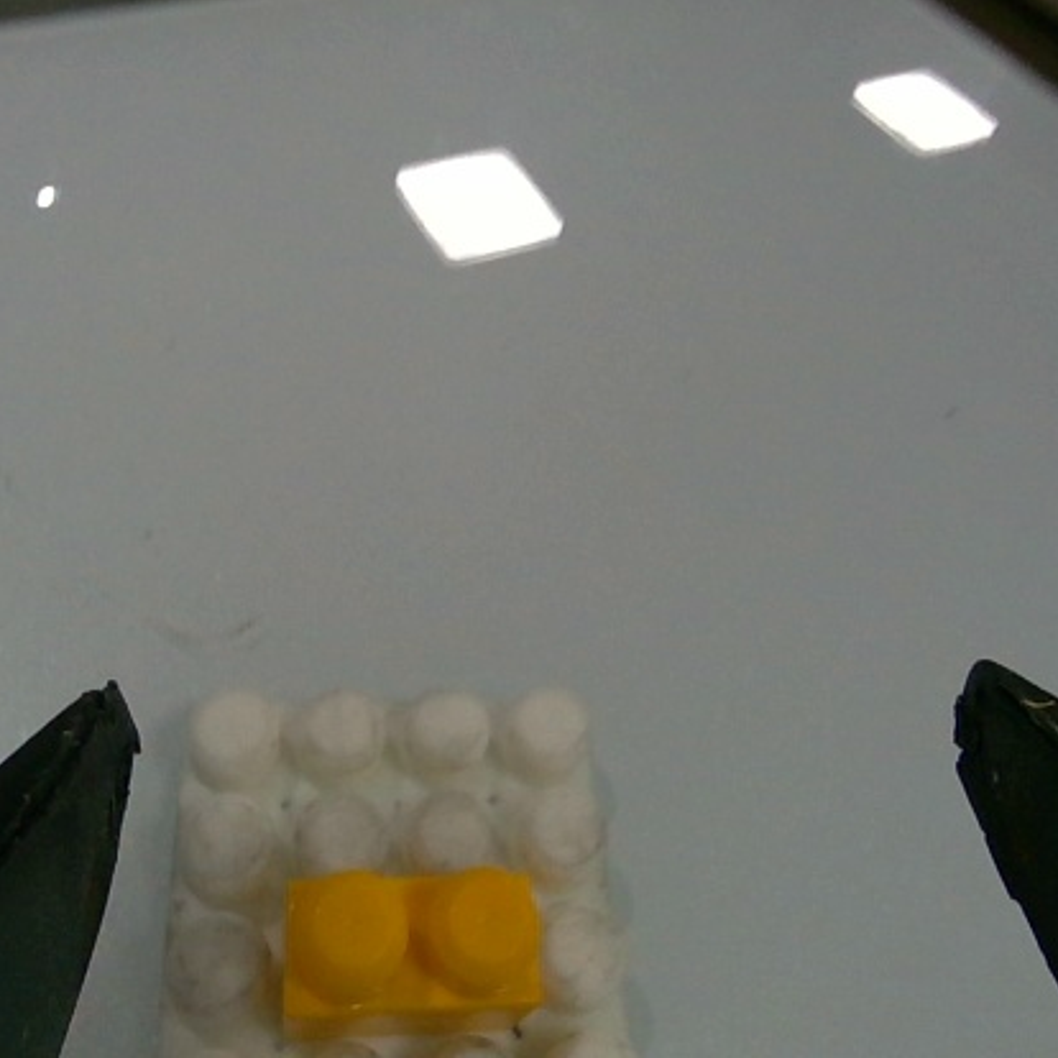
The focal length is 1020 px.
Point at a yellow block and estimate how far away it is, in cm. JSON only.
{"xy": [428, 954], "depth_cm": 23.1}
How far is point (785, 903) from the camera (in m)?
0.303
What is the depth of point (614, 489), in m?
0.396
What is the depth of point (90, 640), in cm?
33.2
